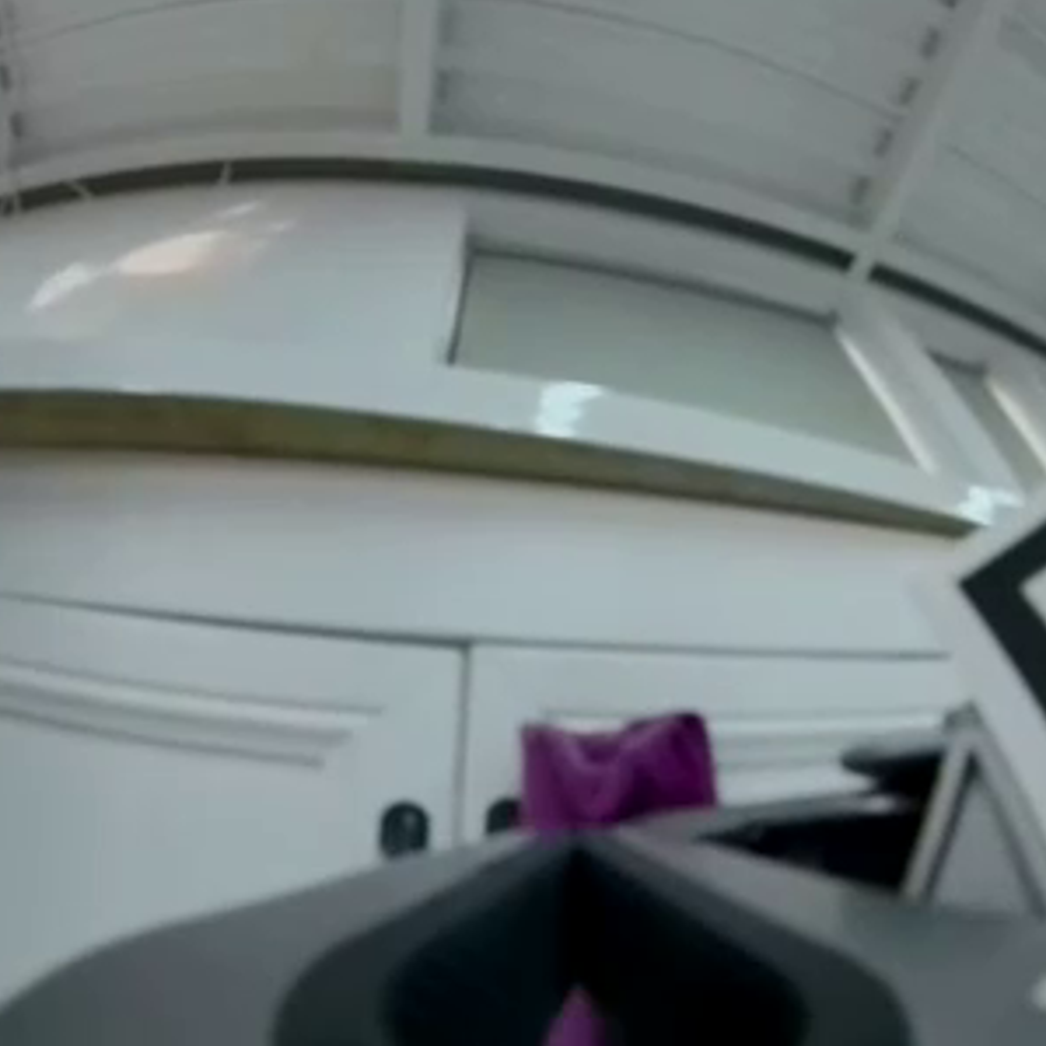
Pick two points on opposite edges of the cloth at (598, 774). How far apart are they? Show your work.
True span: about 6.2 cm
Endpoints: (522, 782), (714, 764)
Apparent span = sqrt((714 - 522)^2 + (782 - 764)^2) = 193 px
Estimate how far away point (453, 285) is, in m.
1.385
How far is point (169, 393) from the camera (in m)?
0.209
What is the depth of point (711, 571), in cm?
26.0
